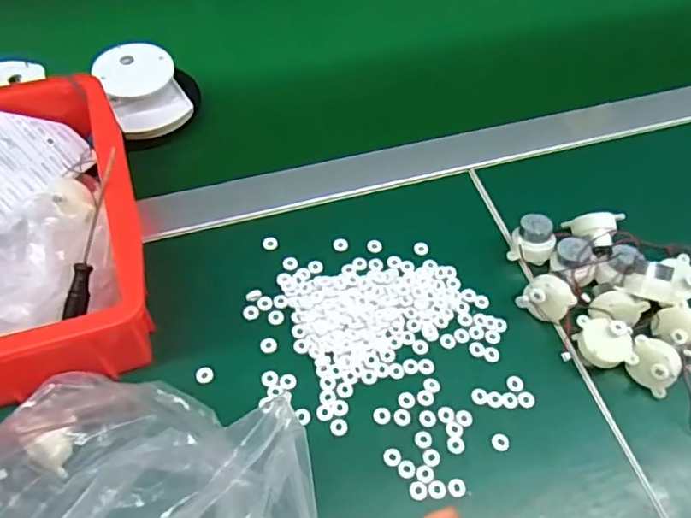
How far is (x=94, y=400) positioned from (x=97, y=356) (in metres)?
0.026

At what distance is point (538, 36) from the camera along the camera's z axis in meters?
1.189

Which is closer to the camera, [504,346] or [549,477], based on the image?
[549,477]

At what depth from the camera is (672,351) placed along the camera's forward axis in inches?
15.39

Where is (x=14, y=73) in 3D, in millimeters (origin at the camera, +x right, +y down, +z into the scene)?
(-263, -148, 477)

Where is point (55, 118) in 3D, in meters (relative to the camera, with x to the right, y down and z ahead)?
(-0.209, -0.101, 0.433)

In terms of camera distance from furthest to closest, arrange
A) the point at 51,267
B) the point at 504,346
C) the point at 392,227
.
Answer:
the point at 392,227 → the point at 504,346 → the point at 51,267

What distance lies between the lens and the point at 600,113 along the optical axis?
0.543 metres

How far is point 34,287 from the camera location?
383mm

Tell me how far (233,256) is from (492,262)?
19.7 cm

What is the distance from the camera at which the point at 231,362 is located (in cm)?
40.5

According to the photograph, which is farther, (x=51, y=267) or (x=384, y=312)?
(x=384, y=312)

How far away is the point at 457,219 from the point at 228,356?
0.207 m

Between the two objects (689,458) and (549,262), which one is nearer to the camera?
(689,458)

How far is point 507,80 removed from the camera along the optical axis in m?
1.198

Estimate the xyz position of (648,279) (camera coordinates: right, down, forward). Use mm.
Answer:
(207, 14, 411)

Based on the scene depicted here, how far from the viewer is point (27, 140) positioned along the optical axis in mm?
418

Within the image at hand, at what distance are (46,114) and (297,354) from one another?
24.8cm

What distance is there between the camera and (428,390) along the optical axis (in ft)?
1.315

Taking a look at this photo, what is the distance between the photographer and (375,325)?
1.367 ft

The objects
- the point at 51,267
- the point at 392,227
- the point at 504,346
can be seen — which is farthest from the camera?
the point at 392,227

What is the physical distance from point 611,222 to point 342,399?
24.4cm

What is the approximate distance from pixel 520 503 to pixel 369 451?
0.317 ft
